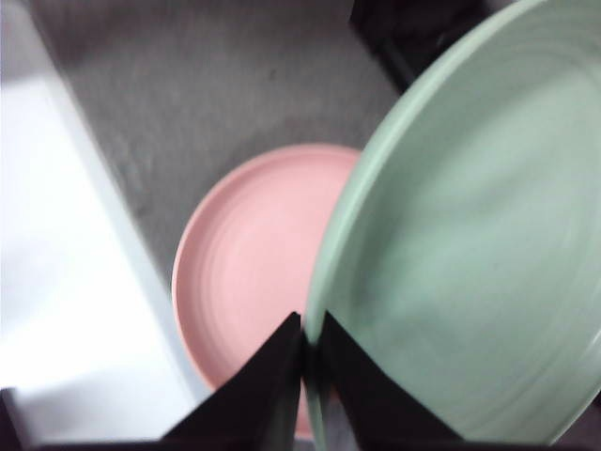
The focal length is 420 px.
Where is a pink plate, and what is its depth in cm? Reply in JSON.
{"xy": [249, 244], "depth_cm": 31.9}
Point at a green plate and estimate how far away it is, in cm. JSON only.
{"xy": [457, 267], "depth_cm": 14.6}
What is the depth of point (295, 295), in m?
0.32
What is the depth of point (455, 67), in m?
0.09
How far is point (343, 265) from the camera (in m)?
0.12
